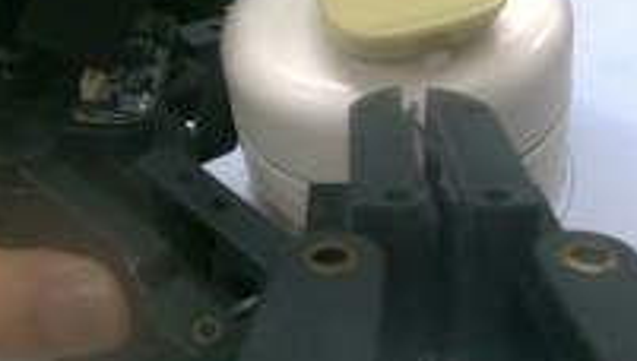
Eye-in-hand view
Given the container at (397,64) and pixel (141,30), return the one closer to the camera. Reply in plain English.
Between the container at (397,64) and pixel (141,30), the one closer to the camera is the container at (397,64).
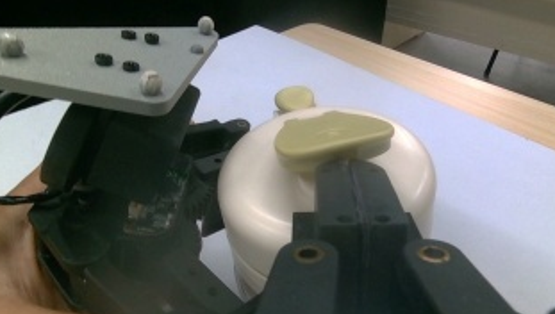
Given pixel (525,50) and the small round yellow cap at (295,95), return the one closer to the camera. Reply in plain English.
Between pixel (525,50) and the small round yellow cap at (295,95), the one closer to the camera is the small round yellow cap at (295,95).
